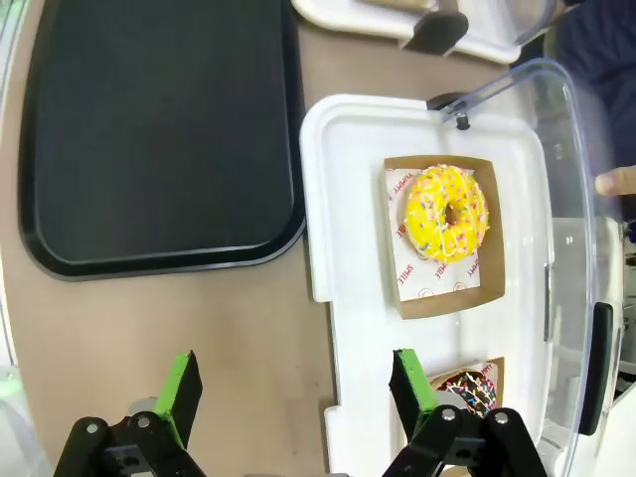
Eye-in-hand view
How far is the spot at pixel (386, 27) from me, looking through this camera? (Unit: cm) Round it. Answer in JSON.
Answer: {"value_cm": 31}
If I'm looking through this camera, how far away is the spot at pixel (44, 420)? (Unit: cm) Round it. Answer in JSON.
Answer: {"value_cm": 24}
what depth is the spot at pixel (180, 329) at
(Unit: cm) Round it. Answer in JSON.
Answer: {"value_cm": 28}
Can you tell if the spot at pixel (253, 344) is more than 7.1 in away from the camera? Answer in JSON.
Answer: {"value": true}
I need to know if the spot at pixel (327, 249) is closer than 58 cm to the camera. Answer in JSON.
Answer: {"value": true}
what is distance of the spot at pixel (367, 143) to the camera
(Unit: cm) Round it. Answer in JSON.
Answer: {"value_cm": 32}
